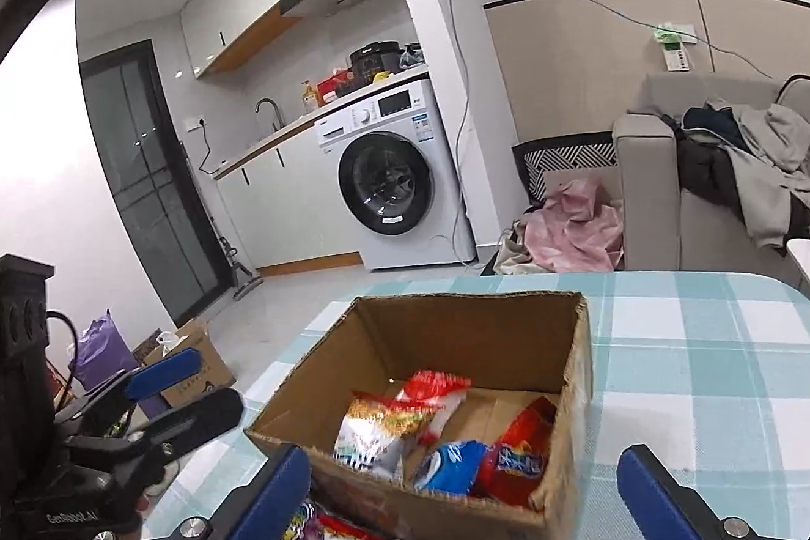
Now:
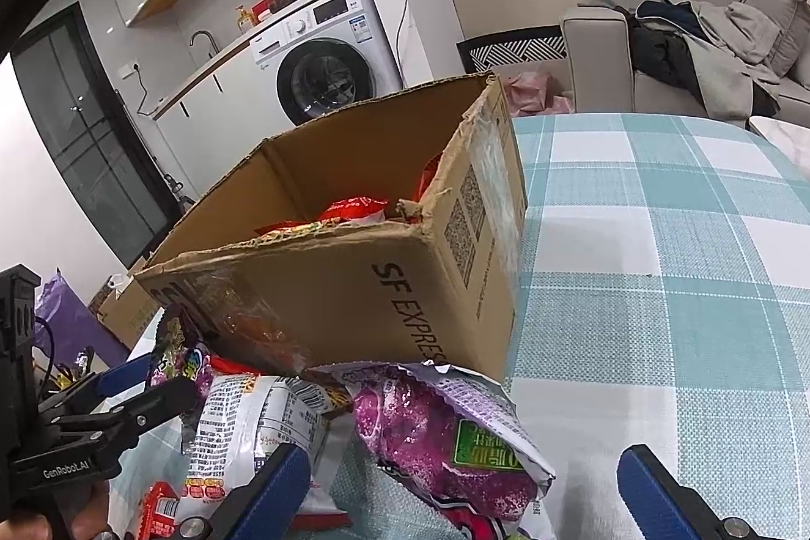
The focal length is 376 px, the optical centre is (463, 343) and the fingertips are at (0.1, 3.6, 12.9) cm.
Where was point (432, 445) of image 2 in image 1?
out of view
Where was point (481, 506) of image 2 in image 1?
out of view
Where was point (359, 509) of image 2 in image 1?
out of view
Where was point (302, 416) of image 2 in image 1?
out of view
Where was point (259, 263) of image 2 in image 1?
[412, 504]
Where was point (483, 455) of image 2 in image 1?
out of view
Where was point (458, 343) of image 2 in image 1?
out of view
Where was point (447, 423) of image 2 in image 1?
out of view
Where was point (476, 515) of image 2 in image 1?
out of view
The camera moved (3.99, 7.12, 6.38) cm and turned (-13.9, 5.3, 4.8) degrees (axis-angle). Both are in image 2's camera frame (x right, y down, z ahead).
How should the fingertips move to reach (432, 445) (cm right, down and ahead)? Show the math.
Match in image 1: out of view, so can't triangulate
Depth by eye ≈ 11.9 cm
Right of the camera = (x - centre x) × depth / focal length = (432 - 463) × 11.9 / 376 = -1.0 cm
Down from the camera = (y - centre y) × depth / focal length = (445 - 343) × 11.9 / 376 = 3.2 cm
Offset = (right, down, depth) - fingertips = (-1.0, 3.2, 11.9) - (0.1, 3.6, 12.9) = (-1.1, -0.4, -1.0) cm
If I closed now, would that point be between the fingertips? yes
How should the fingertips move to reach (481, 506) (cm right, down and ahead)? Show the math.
Match in image 1: out of view, so can't triangulate
Depth by eye ≈ 11.7 cm
Right of the camera ≈ 0.6 cm
Down from the camera ≈ 5.4 cm
Offset = (right, down, depth) - fingertips = (0.6, 5.4, 11.7) - (0.1, 3.6, 12.9) = (0.5, 1.8, -1.2) cm
If I closed now, would that point be between the fingertips? maybe
